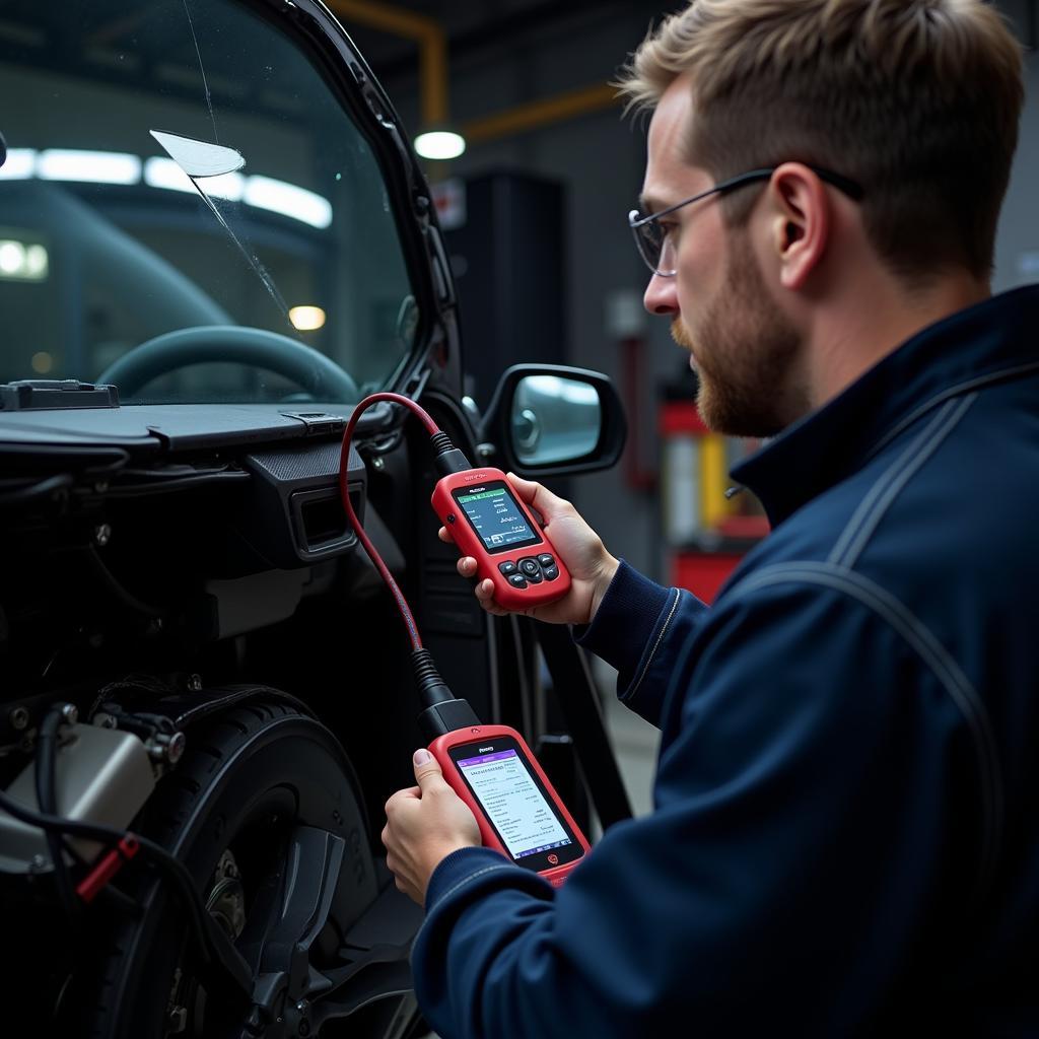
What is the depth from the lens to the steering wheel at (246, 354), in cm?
141.9
